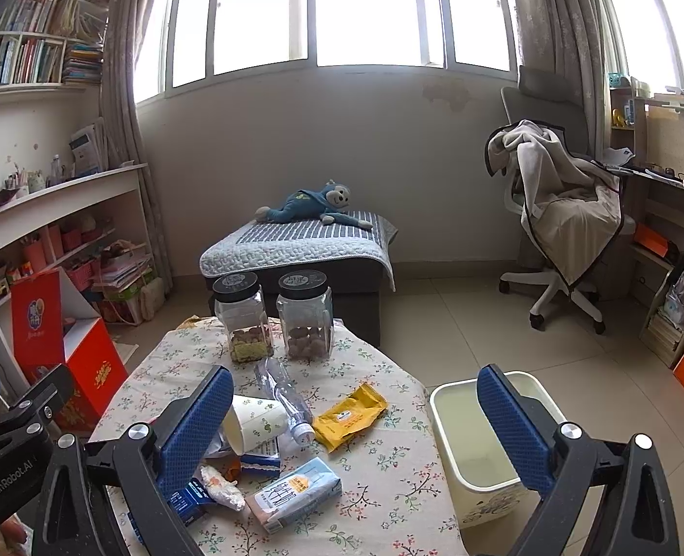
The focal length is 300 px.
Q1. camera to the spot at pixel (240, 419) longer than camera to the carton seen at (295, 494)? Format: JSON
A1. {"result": true}

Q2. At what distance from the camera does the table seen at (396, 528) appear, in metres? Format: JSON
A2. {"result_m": 0.265}

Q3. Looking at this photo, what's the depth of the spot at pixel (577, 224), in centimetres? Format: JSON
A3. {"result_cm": 76.0}

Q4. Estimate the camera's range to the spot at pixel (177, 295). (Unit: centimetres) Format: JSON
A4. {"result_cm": 148.2}

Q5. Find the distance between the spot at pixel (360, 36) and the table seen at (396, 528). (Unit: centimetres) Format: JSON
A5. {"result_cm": 167.0}

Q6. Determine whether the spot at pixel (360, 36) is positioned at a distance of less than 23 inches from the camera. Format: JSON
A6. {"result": false}

